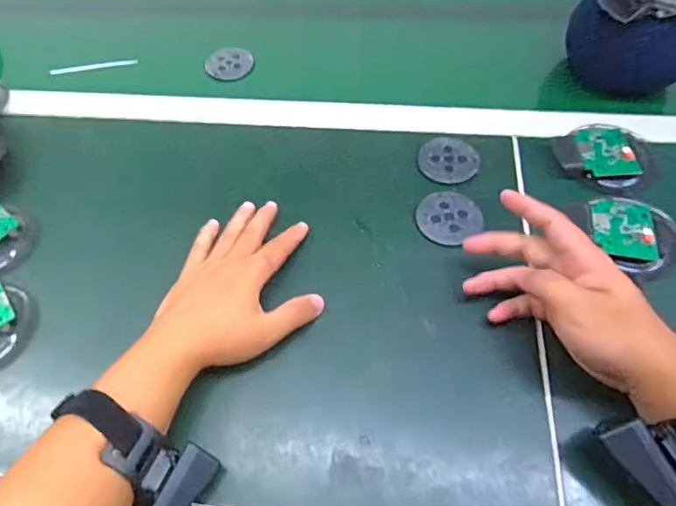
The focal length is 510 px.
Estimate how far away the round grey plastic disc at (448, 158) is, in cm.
55.9
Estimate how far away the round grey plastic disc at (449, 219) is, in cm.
52.0
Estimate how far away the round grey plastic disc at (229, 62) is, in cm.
66.8
